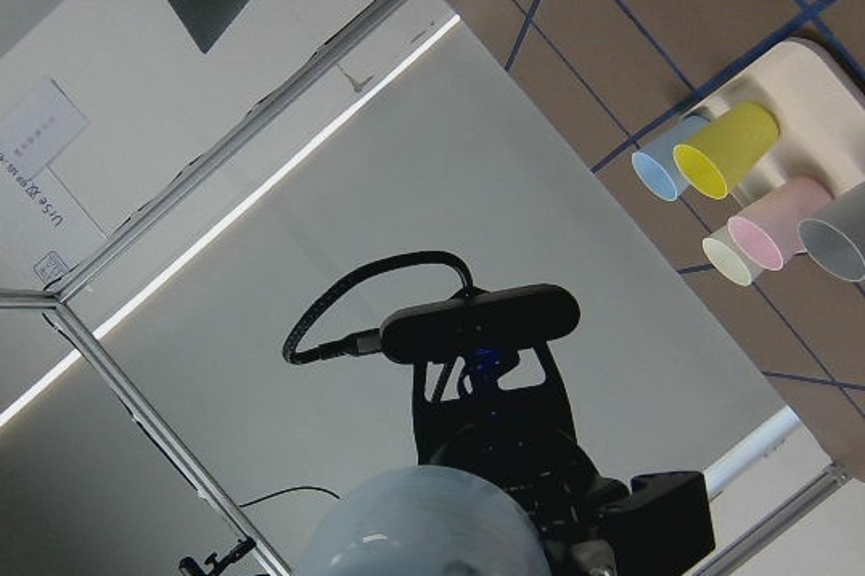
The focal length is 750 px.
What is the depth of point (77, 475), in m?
2.534
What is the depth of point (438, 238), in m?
2.484
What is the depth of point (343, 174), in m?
2.485
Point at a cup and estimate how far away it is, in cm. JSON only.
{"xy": [724, 150], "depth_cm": 77.8}
